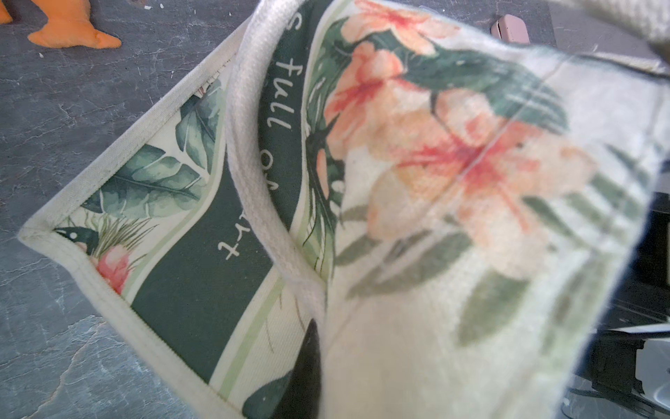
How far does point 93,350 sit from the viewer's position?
21.3cm

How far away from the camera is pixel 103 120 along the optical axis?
236 mm

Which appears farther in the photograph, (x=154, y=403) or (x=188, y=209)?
(x=154, y=403)

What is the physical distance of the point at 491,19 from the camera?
0.487 metres

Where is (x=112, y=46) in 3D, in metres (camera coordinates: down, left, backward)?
(-0.152, 0.231, -0.244)

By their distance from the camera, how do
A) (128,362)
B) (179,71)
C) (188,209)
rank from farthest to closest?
1. (179,71)
2. (128,362)
3. (188,209)

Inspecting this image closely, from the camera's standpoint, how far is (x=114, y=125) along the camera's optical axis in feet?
0.783

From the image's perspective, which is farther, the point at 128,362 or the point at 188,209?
the point at 128,362

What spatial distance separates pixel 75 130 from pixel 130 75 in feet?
0.241

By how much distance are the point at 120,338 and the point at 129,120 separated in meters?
0.202

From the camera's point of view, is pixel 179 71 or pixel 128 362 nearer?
pixel 128 362

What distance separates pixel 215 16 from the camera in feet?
0.945

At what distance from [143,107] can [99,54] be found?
6.3cm

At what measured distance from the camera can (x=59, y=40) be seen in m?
0.221

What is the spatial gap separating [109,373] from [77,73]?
0.897 ft

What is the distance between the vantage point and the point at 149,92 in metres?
0.254

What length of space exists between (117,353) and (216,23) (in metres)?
0.350

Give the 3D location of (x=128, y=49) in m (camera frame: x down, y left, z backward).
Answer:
(-0.153, 0.221, -0.251)

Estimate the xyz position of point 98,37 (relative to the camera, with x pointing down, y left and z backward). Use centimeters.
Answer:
(-15.4, 23.7, -23.4)

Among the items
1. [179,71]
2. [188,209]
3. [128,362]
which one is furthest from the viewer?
[179,71]

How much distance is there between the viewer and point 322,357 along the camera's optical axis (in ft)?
0.230

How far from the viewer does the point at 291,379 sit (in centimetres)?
6.3

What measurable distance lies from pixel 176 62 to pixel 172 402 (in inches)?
13.18
